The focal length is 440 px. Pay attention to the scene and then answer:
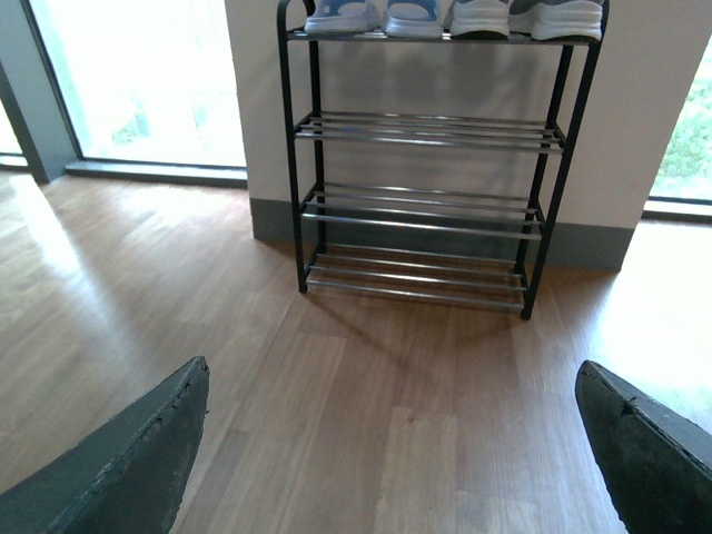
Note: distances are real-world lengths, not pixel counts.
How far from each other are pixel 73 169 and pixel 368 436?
5.041ft

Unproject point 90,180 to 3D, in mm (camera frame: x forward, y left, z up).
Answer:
(1568, 947, 326)

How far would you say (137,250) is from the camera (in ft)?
3.823

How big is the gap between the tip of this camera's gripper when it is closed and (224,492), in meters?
0.623

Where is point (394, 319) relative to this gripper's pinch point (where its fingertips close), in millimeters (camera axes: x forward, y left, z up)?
(822, -72, -77)

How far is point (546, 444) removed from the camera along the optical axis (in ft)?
2.211

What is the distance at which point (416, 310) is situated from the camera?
0.948 m

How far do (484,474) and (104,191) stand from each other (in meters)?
1.454

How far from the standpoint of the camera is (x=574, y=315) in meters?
0.936

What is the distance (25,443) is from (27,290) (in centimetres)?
47.6

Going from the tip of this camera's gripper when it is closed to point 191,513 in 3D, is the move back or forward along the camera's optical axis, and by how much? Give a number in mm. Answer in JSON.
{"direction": "forward", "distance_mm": 493}

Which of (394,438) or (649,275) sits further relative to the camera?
(649,275)

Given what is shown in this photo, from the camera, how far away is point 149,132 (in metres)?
1.606

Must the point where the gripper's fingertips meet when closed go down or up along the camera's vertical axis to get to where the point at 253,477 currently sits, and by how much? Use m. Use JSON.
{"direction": "down", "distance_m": 0.274}

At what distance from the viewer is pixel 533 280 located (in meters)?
0.893

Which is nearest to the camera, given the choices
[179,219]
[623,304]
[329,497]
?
[329,497]

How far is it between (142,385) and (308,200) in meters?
0.562

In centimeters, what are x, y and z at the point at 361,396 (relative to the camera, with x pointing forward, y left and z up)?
(75.5, -0.8, -21.2)

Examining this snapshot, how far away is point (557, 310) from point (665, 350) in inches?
8.03

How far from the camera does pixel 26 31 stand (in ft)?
4.690

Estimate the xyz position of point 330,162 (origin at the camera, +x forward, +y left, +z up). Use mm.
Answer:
(1127, 64, 277)

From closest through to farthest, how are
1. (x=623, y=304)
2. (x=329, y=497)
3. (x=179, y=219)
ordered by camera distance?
(x=329, y=497) → (x=623, y=304) → (x=179, y=219)

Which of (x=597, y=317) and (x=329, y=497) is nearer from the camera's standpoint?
(x=329, y=497)

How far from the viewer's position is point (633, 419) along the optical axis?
0.261 feet

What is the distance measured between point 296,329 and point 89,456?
0.840m

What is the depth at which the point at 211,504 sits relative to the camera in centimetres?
60.3

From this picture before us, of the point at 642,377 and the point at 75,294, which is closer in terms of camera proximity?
the point at 642,377
